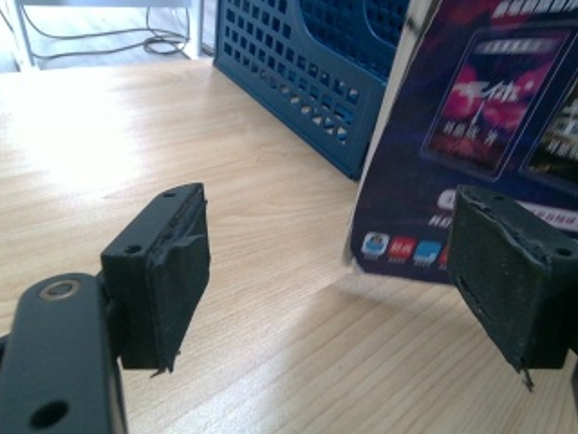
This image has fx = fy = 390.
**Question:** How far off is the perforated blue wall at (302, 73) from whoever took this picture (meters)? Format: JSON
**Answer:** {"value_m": 0.358}

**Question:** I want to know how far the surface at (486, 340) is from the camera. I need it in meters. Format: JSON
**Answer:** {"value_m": 0.235}

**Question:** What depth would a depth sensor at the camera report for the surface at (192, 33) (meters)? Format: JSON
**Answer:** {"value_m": 2.041}

